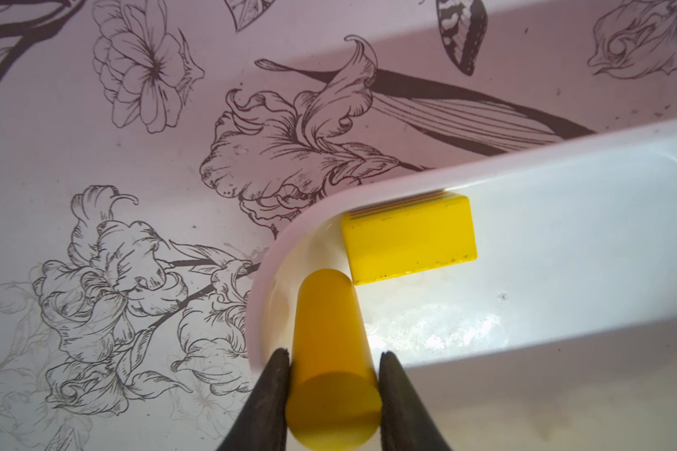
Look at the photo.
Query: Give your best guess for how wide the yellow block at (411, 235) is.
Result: 3.2 cm, roughly.
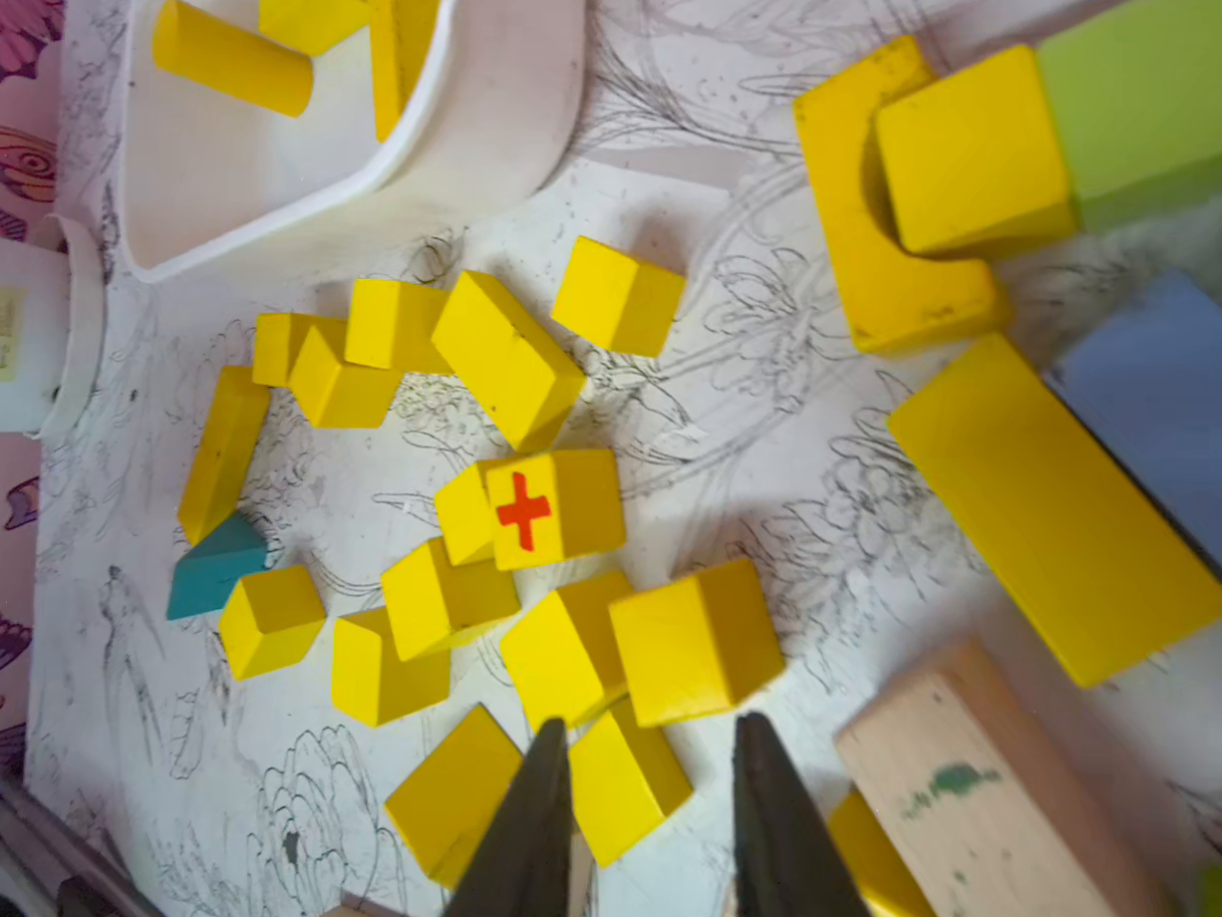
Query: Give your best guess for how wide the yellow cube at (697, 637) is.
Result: 3.9 cm, roughly.
